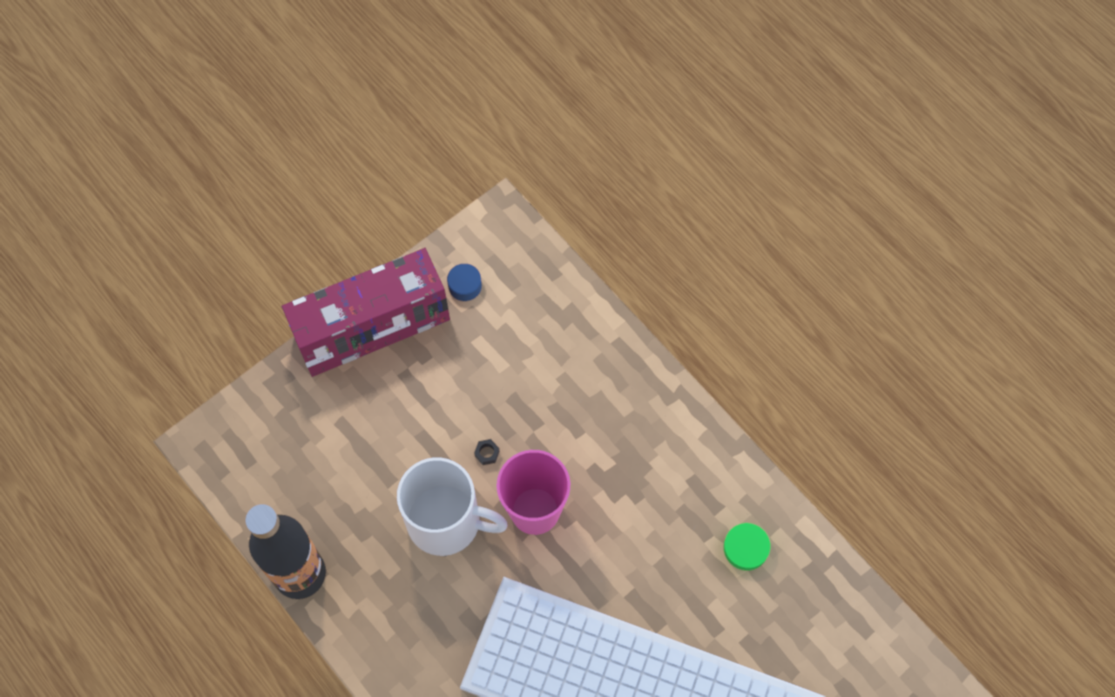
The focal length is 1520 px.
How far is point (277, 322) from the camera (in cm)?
254.2
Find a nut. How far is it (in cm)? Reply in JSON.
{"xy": [483, 445], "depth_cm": 174.6}
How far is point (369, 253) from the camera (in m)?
2.588
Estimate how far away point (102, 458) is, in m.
2.457
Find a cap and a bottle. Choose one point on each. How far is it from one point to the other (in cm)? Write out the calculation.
Cap: pixel (746, 546), depth ≈ 169.6 cm
Bottle: pixel (285, 552), depth ≈ 154.4 cm
Difference in the image plane ≈ 48.8 cm
Depth difference = 169.6 - 154.4 = 15.2 cm
Total distance = sqrt(difference in the image plane^2 + depth difference^2) = sqrt(48.8^2 + 15.2^2) = 51.1 cm
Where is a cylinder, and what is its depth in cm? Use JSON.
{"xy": [464, 282], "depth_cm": 180.5}
